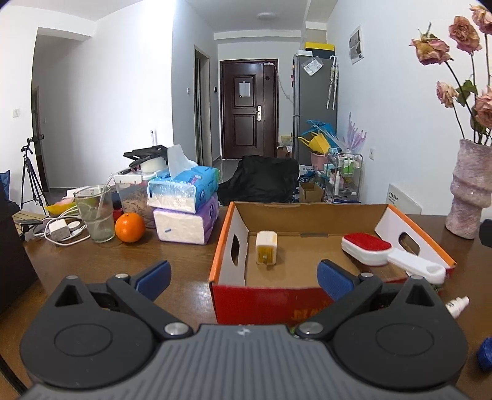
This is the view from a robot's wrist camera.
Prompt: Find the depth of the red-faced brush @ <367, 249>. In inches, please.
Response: 11.6 inches

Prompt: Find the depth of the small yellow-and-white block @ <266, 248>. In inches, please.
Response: 13.8 inches

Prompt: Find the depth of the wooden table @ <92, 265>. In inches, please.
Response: 13.6 inches

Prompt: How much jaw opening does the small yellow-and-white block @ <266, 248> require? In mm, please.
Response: 33 millimeters

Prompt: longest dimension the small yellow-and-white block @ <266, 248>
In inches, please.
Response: 2.2 inches

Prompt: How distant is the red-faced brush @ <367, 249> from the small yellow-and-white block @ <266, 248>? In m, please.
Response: 0.155 meters

